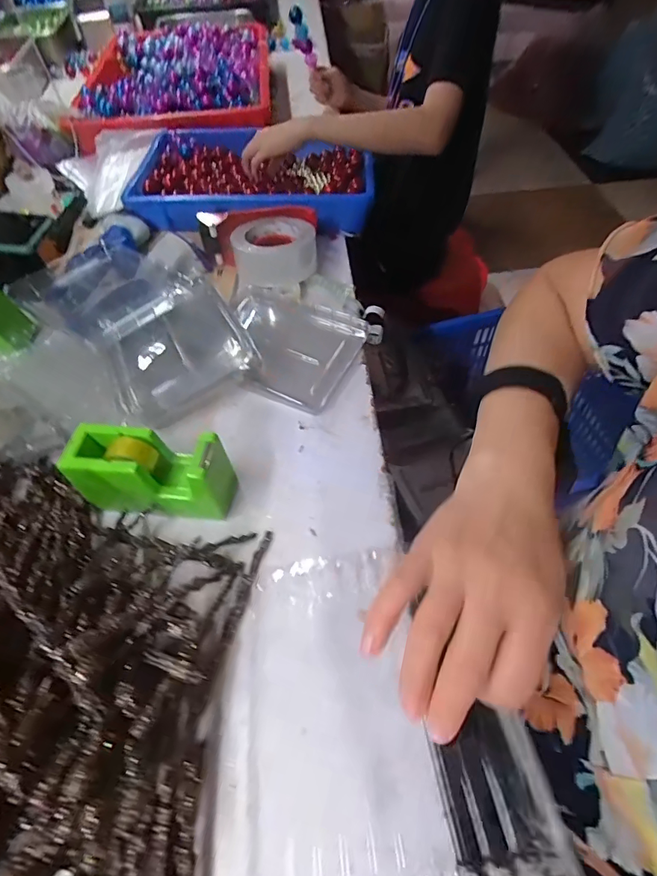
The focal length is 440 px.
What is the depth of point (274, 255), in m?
0.592
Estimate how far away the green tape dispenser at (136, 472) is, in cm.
40.6
